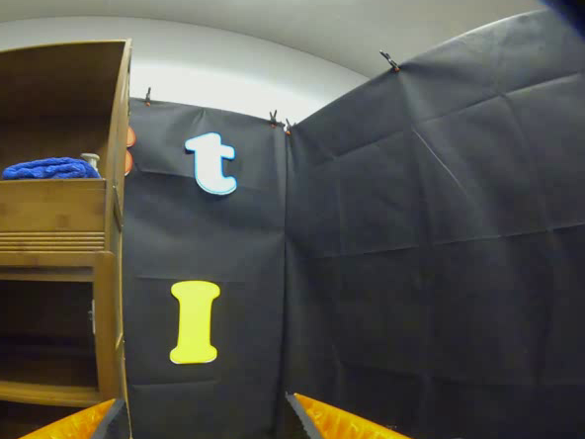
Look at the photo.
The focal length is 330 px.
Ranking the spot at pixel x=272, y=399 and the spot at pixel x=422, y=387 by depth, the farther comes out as the spot at pixel x=272, y=399.
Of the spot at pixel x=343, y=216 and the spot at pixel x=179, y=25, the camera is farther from the spot at pixel x=179, y=25.
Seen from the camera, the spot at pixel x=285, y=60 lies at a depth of one hundred eighty-seven centimetres.
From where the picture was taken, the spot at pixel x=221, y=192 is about one hundred twenty-two centimetres away.
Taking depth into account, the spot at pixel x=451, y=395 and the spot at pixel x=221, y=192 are one hundred nine centimetres apart.
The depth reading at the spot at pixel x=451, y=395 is sixty-one centimetres.
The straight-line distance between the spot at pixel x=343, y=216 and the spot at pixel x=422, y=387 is sixty-eight centimetres.
